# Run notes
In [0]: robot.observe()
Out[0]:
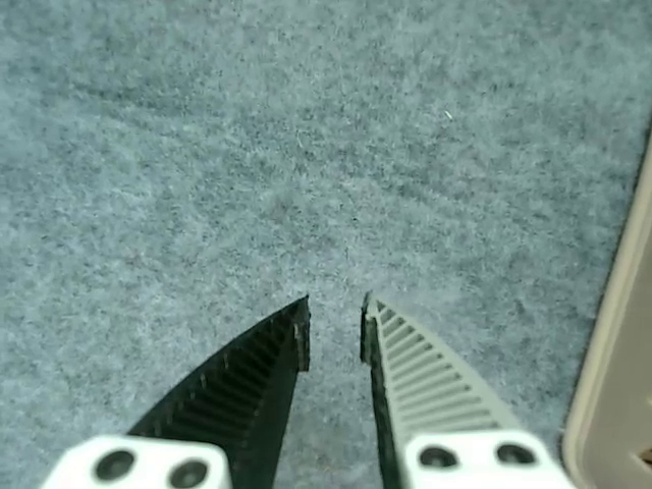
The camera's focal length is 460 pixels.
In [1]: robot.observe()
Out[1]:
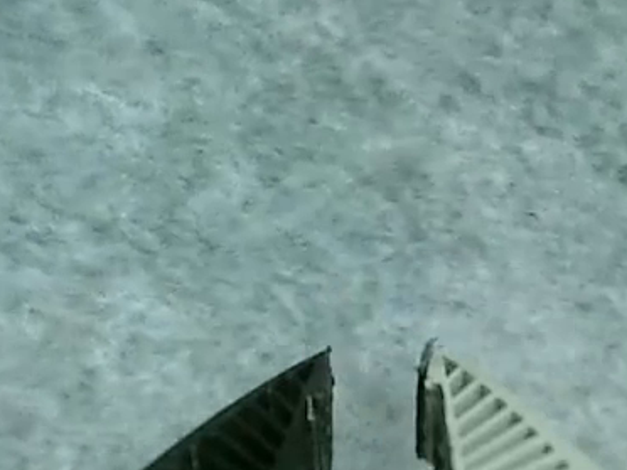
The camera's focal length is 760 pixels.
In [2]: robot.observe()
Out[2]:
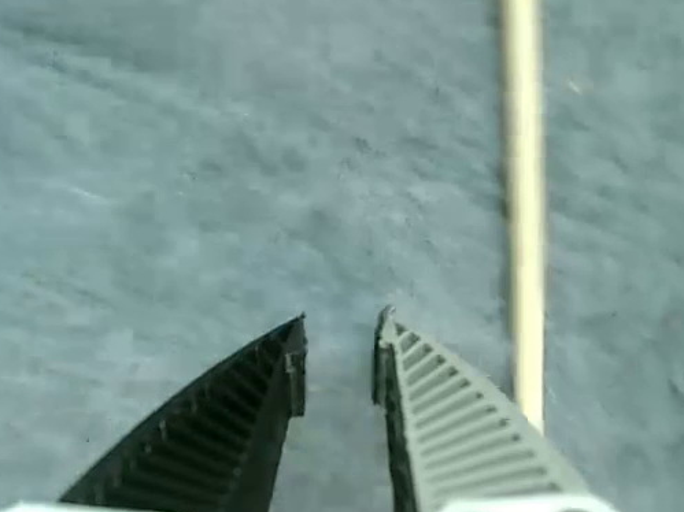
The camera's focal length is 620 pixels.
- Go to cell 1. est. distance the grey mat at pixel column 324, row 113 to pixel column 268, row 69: 0.5 inches
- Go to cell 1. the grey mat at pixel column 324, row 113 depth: 5.0 inches
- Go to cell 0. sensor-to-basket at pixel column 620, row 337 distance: 5.5 inches
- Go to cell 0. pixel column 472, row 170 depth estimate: 5.6 inches
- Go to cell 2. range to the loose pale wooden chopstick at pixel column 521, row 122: 4.9 inches
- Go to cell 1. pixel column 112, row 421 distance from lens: 5.4 inches
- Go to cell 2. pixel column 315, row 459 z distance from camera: 5.3 inches
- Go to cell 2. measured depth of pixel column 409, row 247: 5.1 inches
